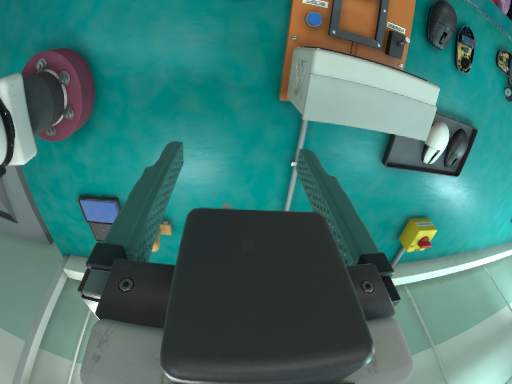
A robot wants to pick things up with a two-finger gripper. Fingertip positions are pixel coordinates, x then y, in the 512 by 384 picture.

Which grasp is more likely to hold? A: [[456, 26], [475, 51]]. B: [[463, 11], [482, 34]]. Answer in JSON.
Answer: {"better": "A", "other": "misses"}

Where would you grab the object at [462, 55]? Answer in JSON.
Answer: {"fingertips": [[452, 45], [475, 53]]}

